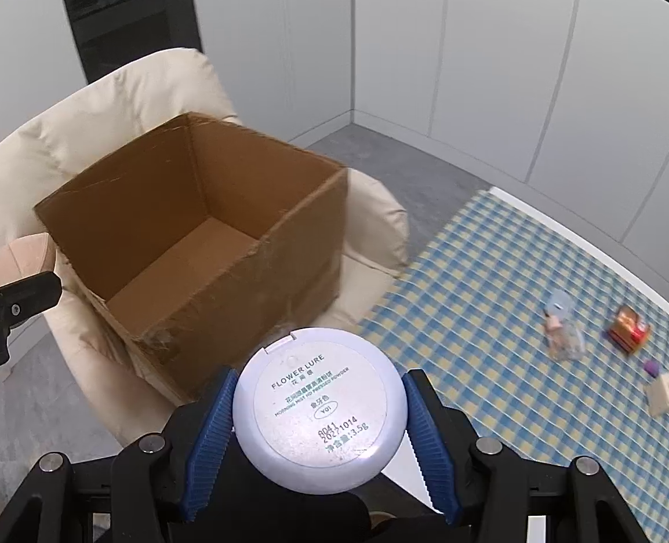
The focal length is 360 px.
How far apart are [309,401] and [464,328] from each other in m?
0.389

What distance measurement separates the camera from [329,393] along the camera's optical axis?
4.18 inches

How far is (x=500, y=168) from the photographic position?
1.325 metres

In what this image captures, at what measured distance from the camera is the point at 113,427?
0.285 meters

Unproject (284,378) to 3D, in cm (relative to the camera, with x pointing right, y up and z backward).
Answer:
(-1.6, -3.4, -11.0)

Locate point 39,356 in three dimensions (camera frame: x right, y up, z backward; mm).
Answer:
(-993, -277, -886)

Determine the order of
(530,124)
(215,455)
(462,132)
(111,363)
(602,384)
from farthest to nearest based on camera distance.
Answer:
(462,132) > (530,124) > (602,384) > (111,363) > (215,455)

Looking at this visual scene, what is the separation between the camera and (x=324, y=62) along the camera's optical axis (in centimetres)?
133.9

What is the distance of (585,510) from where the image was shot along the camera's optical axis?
1.89 inches

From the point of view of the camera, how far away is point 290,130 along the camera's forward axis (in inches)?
56.45

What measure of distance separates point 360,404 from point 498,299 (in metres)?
0.438

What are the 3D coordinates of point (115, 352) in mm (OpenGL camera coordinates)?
(-292, -107, -407)

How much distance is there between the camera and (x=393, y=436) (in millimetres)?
100

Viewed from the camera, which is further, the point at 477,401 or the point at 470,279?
the point at 470,279

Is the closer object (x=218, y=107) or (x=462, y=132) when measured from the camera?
(x=218, y=107)

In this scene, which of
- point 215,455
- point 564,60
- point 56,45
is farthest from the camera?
point 564,60

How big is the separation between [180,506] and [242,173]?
1.609 feet

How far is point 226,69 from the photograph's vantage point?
1029 mm

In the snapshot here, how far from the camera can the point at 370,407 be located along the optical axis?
103mm

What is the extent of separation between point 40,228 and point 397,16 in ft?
4.638

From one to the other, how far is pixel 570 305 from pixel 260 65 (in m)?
1.197

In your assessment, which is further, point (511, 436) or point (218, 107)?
point (218, 107)

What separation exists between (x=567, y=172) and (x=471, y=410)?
1.163 meters
